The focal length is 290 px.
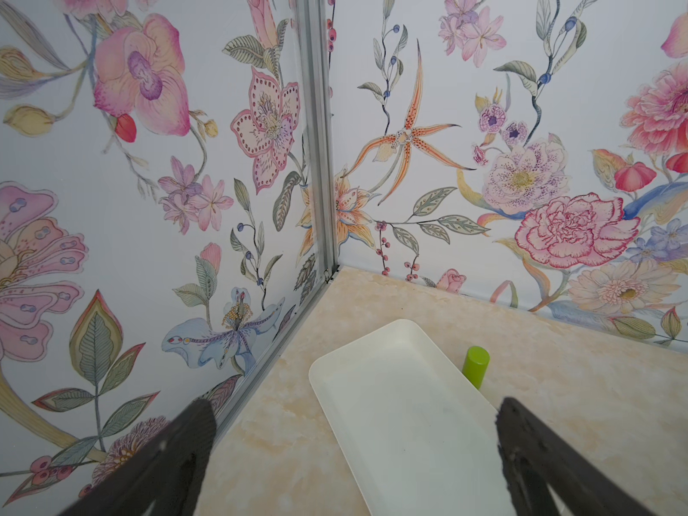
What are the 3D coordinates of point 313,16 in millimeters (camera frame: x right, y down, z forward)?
(-46, -346, 438)

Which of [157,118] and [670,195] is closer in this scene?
[157,118]

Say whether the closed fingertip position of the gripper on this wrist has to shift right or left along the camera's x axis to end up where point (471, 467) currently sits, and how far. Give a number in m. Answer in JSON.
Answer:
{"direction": "right", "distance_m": 0.148}

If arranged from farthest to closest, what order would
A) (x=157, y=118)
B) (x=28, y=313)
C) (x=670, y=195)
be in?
(x=670, y=195), (x=157, y=118), (x=28, y=313)

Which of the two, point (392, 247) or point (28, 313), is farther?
point (392, 247)

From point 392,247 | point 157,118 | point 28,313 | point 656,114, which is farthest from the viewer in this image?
point 392,247

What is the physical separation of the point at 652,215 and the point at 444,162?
307 millimetres

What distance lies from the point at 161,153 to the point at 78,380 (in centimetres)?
21.2

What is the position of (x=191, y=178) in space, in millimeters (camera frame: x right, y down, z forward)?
(-173, -85, 336)

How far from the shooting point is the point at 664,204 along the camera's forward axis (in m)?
0.389

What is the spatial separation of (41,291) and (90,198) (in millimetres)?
77

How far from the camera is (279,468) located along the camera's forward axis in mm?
353

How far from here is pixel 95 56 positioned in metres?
0.236

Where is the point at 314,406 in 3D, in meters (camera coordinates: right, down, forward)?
(-0.040, 0.194, 0.412)

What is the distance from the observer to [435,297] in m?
0.575

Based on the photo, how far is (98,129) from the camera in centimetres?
24.8

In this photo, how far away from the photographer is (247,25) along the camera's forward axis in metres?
0.360

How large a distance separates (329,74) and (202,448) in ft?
1.753

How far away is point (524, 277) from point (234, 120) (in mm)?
542

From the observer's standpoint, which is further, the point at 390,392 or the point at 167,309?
the point at 390,392

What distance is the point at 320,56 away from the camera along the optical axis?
467 millimetres

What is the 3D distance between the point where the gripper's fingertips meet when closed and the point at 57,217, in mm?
280

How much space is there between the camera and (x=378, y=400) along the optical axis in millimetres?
413

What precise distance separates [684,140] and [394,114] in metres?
0.387

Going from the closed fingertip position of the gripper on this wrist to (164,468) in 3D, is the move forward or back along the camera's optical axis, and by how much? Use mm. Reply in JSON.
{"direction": "back", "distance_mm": 21}

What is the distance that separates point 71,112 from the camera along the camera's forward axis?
0.230 metres

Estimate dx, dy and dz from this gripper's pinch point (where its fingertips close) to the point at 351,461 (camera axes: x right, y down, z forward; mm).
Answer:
(5, 182, 258)
